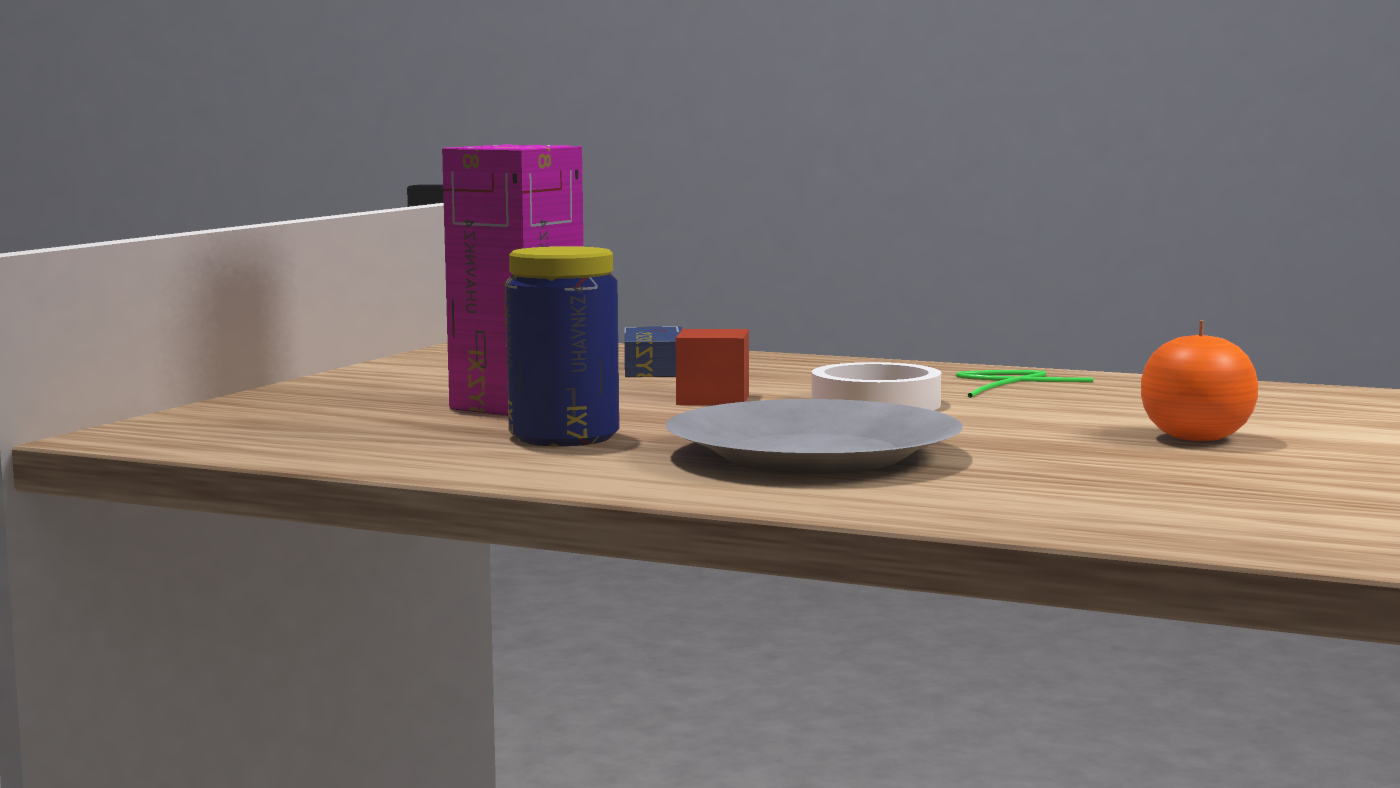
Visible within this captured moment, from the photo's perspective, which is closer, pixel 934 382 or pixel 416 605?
pixel 934 382

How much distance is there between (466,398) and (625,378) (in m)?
0.182

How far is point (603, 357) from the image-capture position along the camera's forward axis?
1.214m

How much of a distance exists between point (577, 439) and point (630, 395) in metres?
0.203

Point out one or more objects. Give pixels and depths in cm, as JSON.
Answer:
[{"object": "plate", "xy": [814, 433], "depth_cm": 123.5}]

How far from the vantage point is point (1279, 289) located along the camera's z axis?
4.289 metres

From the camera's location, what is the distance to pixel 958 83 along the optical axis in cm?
440.5

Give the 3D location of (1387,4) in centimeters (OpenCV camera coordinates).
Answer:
(151.8, -86.0, 413.1)

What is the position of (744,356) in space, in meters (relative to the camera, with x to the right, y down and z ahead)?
(0.032, -0.027, 1.362)

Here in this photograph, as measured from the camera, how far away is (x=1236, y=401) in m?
1.189

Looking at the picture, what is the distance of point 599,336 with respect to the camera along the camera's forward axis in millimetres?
1209

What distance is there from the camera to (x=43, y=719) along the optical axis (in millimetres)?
1268

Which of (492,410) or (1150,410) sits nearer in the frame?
(1150,410)

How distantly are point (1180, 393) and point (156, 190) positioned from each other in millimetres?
4237

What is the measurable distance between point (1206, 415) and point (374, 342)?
72.8 cm

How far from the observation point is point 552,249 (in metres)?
1.235

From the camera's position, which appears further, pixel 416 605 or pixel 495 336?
pixel 416 605

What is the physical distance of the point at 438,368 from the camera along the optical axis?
1.549m
